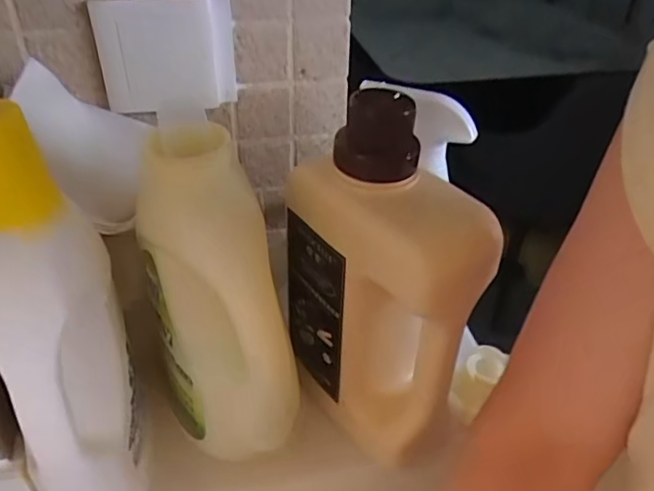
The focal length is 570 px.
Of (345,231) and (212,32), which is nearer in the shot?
(345,231)

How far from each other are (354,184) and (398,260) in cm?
5.8

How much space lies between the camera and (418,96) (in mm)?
415

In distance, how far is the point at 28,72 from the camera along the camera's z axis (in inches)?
16.37

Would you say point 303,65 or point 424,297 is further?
point 303,65

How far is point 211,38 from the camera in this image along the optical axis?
0.44 m

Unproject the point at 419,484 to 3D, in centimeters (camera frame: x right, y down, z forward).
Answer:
(7.6, 19.5, 46.9)

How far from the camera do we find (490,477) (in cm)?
33.4

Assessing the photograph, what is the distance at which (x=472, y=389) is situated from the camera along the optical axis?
1.569 feet

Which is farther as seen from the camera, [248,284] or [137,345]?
[137,345]

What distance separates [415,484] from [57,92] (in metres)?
0.41

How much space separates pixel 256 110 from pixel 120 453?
0.948 ft

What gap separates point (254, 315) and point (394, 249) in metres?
0.10

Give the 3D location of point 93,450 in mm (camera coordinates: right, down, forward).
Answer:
(-150, 132, 369)

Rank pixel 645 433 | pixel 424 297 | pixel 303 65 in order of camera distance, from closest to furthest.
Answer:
pixel 645 433 < pixel 424 297 < pixel 303 65

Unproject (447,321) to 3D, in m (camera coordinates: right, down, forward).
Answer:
(0.076, 0.048, 0.362)

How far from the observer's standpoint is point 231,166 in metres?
0.37

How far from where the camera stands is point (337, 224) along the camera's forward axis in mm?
378

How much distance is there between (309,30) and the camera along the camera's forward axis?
0.46 m

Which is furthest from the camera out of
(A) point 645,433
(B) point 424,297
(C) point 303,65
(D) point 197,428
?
(C) point 303,65

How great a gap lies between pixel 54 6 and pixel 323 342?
315 mm

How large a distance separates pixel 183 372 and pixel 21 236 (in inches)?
6.00

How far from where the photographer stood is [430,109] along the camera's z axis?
1.376 ft
